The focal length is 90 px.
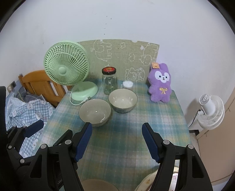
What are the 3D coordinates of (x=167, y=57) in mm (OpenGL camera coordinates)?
(291, 252, -418)

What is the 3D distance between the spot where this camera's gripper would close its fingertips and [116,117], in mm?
265

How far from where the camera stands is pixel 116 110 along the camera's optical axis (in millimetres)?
379

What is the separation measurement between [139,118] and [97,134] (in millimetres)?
189

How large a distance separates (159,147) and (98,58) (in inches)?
21.18

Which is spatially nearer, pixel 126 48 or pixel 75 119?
pixel 75 119

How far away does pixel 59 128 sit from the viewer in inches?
13.30

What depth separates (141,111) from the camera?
16.29 inches

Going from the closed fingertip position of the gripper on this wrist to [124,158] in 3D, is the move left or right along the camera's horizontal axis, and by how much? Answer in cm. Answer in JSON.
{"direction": "right", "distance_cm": 2.6}

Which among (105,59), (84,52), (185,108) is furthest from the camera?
(185,108)

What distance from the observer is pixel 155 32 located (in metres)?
0.34

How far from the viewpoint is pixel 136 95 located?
390 millimetres

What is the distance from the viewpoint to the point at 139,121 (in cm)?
37.5

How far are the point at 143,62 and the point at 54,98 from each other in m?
0.87

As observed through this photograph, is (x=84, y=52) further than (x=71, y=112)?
No

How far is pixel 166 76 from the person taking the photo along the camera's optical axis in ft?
1.37

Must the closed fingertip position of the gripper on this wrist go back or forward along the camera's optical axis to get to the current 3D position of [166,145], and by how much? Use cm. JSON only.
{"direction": "back", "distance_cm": 6.3}

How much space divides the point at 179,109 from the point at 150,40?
405mm

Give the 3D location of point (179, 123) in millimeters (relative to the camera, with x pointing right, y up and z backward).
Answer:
(303, -110, -355)

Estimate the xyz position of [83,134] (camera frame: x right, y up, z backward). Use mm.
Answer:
(-35, -35, -85)

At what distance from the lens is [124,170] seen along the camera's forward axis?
0.23 m

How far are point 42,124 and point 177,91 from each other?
746mm

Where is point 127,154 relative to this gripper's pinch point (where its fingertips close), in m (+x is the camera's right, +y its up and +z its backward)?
(0.037, -0.152, -0.144)

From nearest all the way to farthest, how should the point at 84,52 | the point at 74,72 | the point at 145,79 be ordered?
the point at 84,52
the point at 74,72
the point at 145,79

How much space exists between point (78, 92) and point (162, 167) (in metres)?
0.52

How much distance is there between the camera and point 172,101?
0.46m

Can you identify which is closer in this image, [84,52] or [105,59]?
[84,52]
